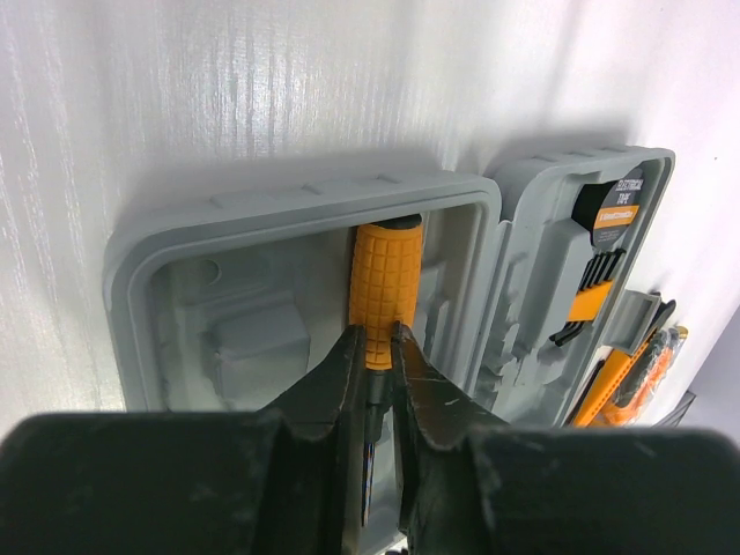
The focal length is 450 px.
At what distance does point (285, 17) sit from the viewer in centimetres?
10.6

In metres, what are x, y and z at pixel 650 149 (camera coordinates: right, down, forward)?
(0.128, -0.060, 0.208)

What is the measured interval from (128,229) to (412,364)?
2.80 inches

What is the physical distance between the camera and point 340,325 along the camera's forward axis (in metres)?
0.158

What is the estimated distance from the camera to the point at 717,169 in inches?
12.57

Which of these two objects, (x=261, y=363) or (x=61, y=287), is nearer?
(x=61, y=287)

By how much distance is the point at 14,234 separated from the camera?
0.310 ft

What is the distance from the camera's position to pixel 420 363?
0.352 feet

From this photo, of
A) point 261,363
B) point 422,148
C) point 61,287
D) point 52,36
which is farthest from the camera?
point 422,148

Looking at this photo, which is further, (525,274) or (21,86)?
(525,274)

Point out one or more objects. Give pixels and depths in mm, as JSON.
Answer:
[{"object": "orange-handled screwdriver", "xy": [384, 283], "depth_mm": 137}, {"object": "case", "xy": [289, 199], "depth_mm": 117}]

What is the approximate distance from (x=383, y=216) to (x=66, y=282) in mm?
80

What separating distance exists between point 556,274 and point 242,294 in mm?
148

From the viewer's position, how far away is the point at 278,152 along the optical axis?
120 mm

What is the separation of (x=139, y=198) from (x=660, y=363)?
46.8 cm

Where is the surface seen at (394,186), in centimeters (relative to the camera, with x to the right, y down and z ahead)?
(0.6, -2.7, 13.2)

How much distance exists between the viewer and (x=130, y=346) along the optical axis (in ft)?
0.339

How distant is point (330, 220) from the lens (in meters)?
0.117
